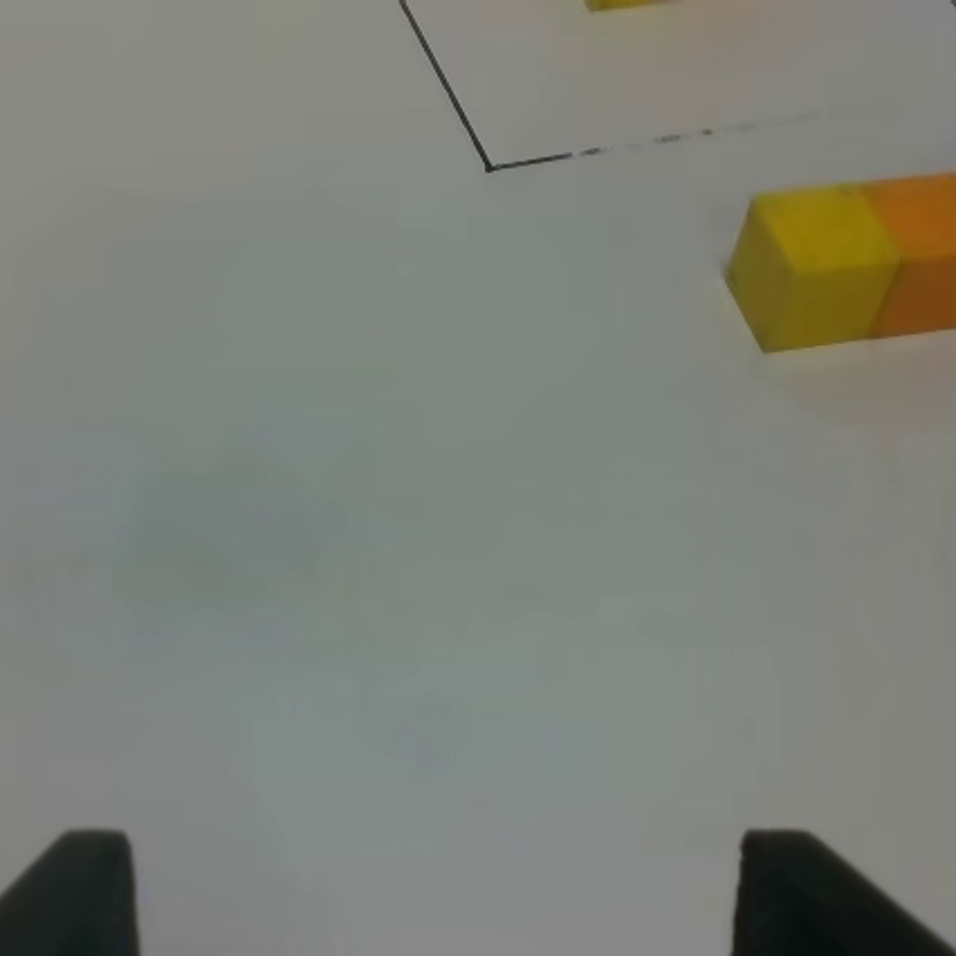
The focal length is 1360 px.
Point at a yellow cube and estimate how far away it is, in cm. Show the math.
Pixel: (813, 263)
Endpoints: (727, 279), (898, 254)
Size in the image = √((898 - 727)² + (279 - 254)²) = 173 px
Real size ≈ 6.1 cm
Depth = focal length × real size / size in the image = 1360 × 6.1 / 173 = 48.0 cm
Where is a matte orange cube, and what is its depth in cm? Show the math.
Pixel: (943, 234)
Endpoints: (933, 176), (940, 329)
Size in the image = √((940 - 933)² + (329 - 176)²) = 153 px
Real size ≈ 5.2 cm
Depth = focal length × real size / size in the image = 1360 × 5.2 / 153 = 46.2 cm
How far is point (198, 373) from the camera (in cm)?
45.9
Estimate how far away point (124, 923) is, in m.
0.12
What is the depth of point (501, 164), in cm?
53.0
